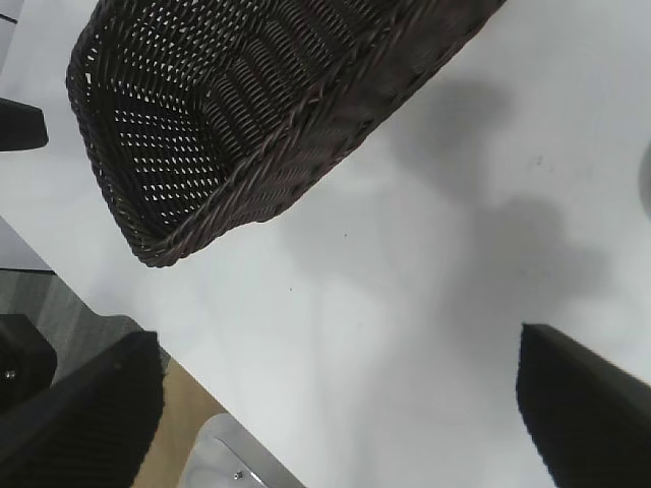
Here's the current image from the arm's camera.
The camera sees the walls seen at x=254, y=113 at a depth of 14.9 in.
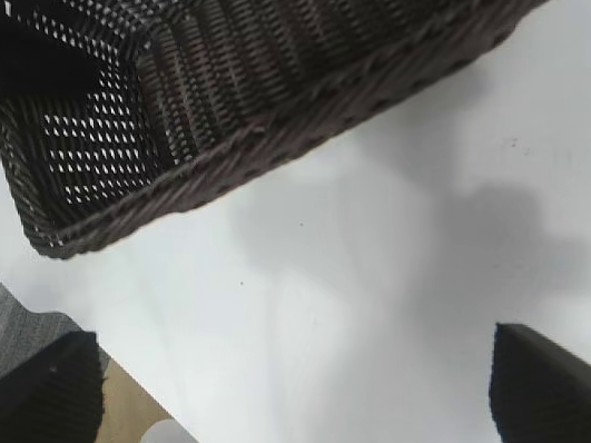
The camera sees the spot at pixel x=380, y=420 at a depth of 11.8 in.
